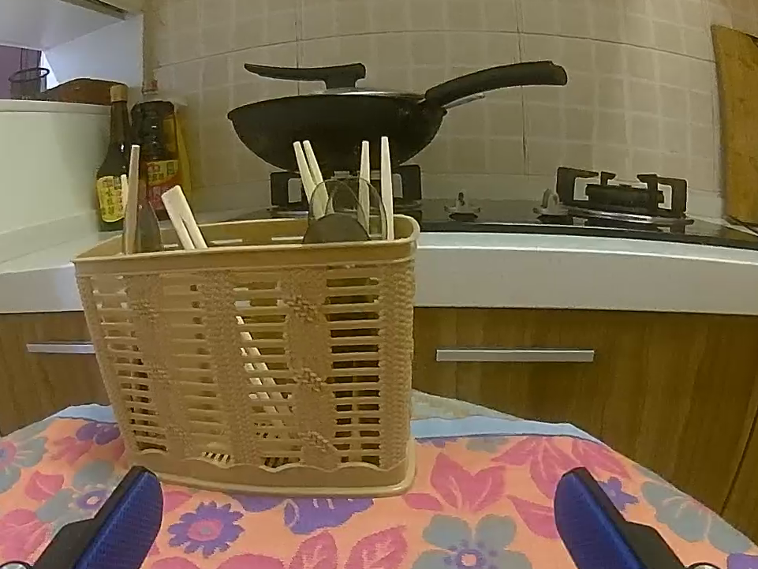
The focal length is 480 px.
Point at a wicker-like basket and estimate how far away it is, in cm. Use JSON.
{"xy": [256, 361], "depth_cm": 24.1}
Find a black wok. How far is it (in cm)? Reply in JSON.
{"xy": [345, 116], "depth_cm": 54.2}
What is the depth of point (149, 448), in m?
0.279
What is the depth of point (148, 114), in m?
0.809
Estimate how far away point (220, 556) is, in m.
0.225
